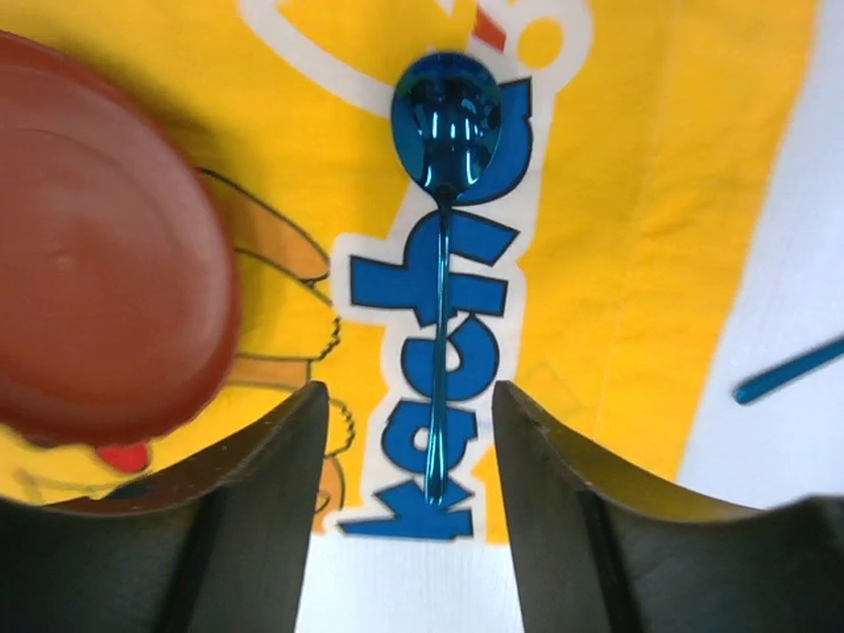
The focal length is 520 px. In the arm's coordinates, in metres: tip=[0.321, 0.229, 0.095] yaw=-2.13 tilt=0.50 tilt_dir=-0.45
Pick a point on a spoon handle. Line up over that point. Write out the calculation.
Spoon handle: pixel (435, 467)
Spot straight below the gripper: (422, 300)
Error right in the picture ≈ 0.007 m
Error up in the picture ≈ -0.091 m
Picture right, in the arm's axes = (cos(yaw), sin(yaw)) = (cos(-2.13), sin(-2.13)) = (-0.531, -0.848)
Picture up, in the arm's axes = (-sin(yaw), cos(yaw)) = (0.848, -0.531)
Move = error right × picture right + error up × picture up = 0.007 × (-0.531, -0.848) + (-0.091) × (0.848, -0.531) = (-0.081, 0.042) m
Goal = tip + move = (0.321, 0.229) + (-0.081, 0.042) = (0.240, 0.271) m
Length of the move = √((-0.081)² + 0.042²) = 0.091 m
Lined up before moving (within 0.02 m)? 0.091 ≥ 0.02, so no
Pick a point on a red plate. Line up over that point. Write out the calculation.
Red plate: pixel (121, 297)
Spot straight below the gripper: (422, 300)
Error right in the picture ≈ -0.133 m
Error up in the picture ≈ -0.001 m
Picture right, in the arm's axes = (cos(yaw), sin(yaw)) = (cos(-2.13), sin(-2.13)) = (-0.531, -0.848)
Picture up, in the arm's axes = (-sin(yaw), cos(yaw)) = (0.848, -0.531)
Move = error right × picture right + error up × picture up = -0.133 × (-0.531, -0.848) + (-0.001) × (0.848, -0.531) = (0.070, 0.113) m
Goal = tip + move = (0.321, 0.229) + (0.070, 0.113) = (0.391, 0.342) m
Length of the move = √(0.070² + 0.113²) = 0.133 m
Lined up before moving (within 0.02 m)? 0.133 ≥ 0.02, so no
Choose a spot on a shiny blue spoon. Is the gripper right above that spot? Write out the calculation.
Shiny blue spoon: pixel (446, 99)
Spot straight below the gripper: (422, 300)
Error right in the picture ≈ 0.008 m
Error up in the picture ≈ 0.079 m
Picture right, in the arm's axes = (cos(yaw), sin(yaw)) = (cos(-2.13), sin(-2.13)) = (-0.531, -0.848)
Picture up, in the arm's axes = (-sin(yaw), cos(yaw)) = (0.848, -0.531)
Move = error right × picture right + error up × picture up = 0.008 × (-0.531, -0.848) + 0.079 × (0.848, -0.531) = (0.063, -0.049) m
Goal = tip + move = (0.321, 0.229) + (0.063, -0.049) = (0.384, 0.180) m
Length of the move = √(0.063² + (-0.049)²) = 0.080 m
Lined up (within 0.02 m)? 0.080 ≥ 0.02, so no
